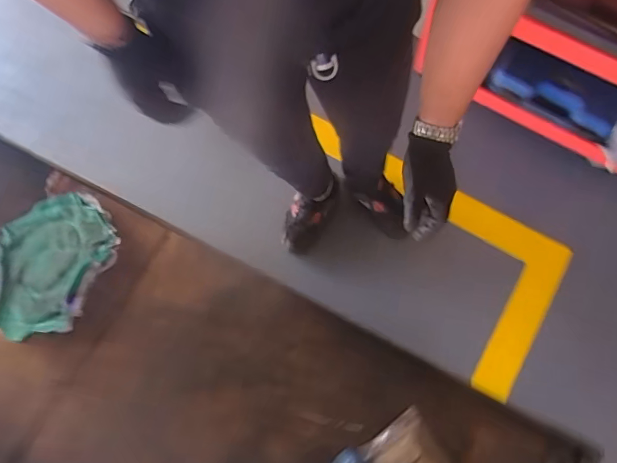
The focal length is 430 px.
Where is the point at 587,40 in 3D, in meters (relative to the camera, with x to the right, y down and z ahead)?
(0.712, -0.487, 1.020)

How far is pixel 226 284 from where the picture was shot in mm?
487

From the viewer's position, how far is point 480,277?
1.287 meters

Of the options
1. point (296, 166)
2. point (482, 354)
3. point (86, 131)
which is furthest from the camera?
point (86, 131)

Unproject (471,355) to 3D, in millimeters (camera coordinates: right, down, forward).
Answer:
(467, 354, 1189)

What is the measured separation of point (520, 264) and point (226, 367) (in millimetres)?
1106

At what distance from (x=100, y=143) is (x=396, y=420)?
5.002 ft

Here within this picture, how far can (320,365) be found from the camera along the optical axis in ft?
1.466

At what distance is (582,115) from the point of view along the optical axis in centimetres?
115.8

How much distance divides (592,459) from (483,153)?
1.469 meters

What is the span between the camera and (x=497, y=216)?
4.862 ft

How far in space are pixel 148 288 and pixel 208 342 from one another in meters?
0.089

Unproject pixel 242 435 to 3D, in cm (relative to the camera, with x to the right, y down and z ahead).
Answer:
(-6.4, 20.5, 44.0)

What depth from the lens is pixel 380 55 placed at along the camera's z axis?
1.142 meters

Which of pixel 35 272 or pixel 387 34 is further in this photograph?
pixel 387 34

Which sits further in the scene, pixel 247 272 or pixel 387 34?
pixel 387 34

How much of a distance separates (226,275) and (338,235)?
0.878 m

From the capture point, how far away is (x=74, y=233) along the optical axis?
491 millimetres

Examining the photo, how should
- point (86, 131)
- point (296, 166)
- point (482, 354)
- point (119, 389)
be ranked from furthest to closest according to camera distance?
point (86, 131)
point (482, 354)
point (296, 166)
point (119, 389)

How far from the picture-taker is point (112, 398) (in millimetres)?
455

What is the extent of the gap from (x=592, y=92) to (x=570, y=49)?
0.155 metres

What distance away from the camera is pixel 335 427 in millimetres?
436

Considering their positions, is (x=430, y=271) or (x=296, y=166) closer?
(x=296, y=166)
